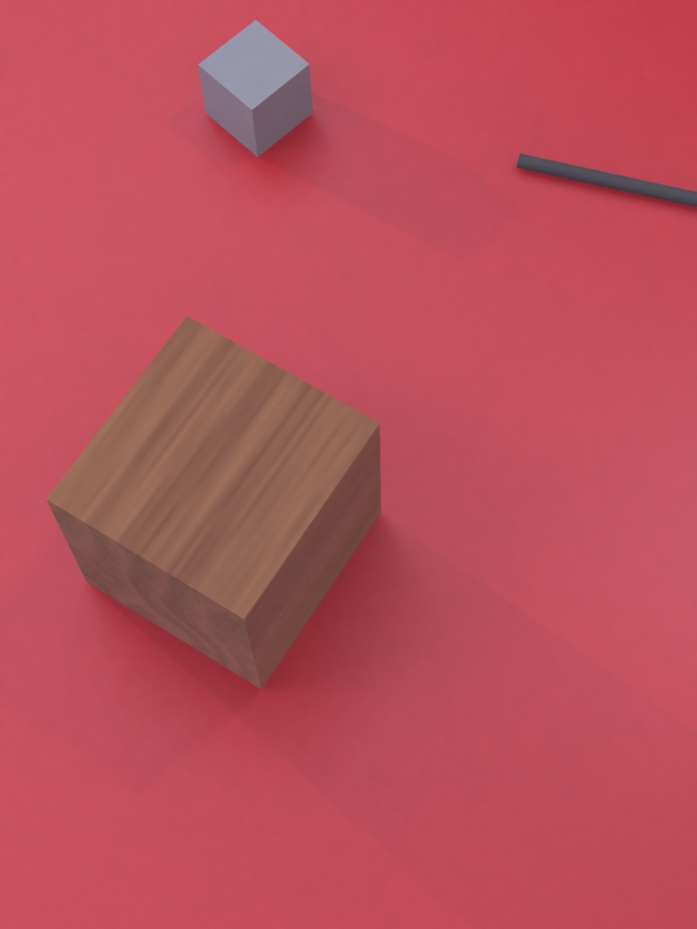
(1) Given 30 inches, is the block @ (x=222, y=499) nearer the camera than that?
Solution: Yes
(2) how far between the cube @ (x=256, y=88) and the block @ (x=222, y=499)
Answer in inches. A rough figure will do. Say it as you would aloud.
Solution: Six inches
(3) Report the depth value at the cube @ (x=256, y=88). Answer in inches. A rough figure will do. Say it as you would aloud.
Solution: Nineteen inches
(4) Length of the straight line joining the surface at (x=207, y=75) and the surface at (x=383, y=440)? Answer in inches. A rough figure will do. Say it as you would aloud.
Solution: Five inches
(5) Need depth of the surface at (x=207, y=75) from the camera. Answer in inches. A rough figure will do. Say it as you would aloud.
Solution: Nineteen inches
